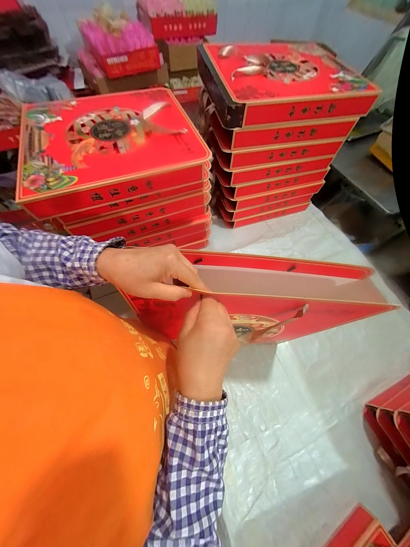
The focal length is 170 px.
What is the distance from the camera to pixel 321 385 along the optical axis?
1.914 feet

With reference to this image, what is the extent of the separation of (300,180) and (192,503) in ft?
3.055

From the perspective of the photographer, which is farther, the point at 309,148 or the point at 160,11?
the point at 160,11

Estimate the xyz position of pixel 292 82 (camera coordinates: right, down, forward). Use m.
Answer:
(0.268, -0.583, 0.535)

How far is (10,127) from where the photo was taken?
0.835 metres

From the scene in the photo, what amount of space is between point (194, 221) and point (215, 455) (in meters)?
0.623

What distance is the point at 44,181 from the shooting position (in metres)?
0.397

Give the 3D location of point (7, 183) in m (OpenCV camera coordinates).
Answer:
(-1.382, -0.631, 1.224)

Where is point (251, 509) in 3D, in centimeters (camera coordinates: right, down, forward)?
(12.3, 62.7, 46.5)

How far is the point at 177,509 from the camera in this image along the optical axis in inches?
6.68

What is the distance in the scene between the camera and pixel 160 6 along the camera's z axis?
1023 millimetres

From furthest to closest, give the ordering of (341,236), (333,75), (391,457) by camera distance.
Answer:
(341,236) > (333,75) > (391,457)

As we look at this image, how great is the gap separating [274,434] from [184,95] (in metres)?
2.104

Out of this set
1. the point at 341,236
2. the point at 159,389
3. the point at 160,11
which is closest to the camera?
the point at 159,389

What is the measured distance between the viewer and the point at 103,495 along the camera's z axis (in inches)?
5.21

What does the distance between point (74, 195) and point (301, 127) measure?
2.256 feet

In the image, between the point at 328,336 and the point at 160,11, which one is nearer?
the point at 328,336

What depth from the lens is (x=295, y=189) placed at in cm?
76.6

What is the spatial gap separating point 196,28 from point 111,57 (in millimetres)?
709

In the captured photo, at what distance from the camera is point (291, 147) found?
0.605 meters

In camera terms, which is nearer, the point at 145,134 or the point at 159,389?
the point at 159,389

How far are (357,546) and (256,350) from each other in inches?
18.13

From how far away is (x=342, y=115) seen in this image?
545mm
